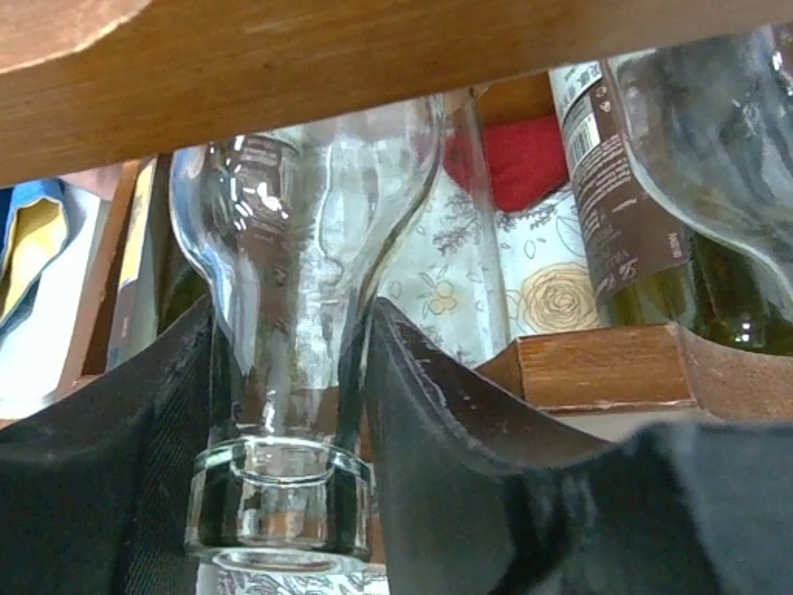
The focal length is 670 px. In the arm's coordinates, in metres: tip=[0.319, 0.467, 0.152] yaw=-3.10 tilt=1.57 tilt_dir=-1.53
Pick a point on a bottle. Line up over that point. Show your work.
Bottle: at (666, 276)
Going straight down, the gripper lands at: (293, 313)
Error right in the image ~ 0.093 m
Error up in the image ~ 0.038 m
Image right, in the arm's axes = (cos(yaw), sin(yaw)) = (cos(-3.10), sin(-3.10)) = (-0.999, -0.042)
Image up, in the arm's axes = (-sin(yaw), cos(yaw)) = (0.042, -0.999)
Move = error right * image right + error up * image up = 0.093 * (-0.999, -0.042) + 0.038 * (0.042, -0.999) = (-0.091, -0.042) m
Goal = tip + move = (0.319, 0.467) + (-0.091, -0.042) = (0.228, 0.425) m
Length of the move = sqrt((-0.091)**2 + (-0.042)**2) = 0.100 m
Lined up before moving (within 0.02 m)? 0.100 >= 0.02, so no
